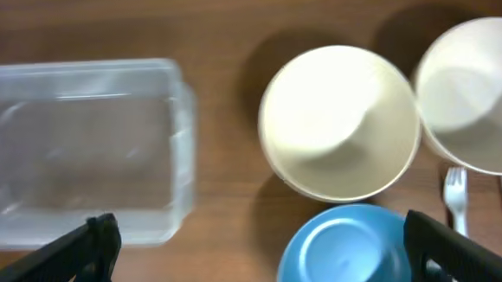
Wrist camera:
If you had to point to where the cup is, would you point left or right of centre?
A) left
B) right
B
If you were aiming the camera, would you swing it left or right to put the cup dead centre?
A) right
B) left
A
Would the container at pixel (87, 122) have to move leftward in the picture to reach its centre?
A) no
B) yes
A
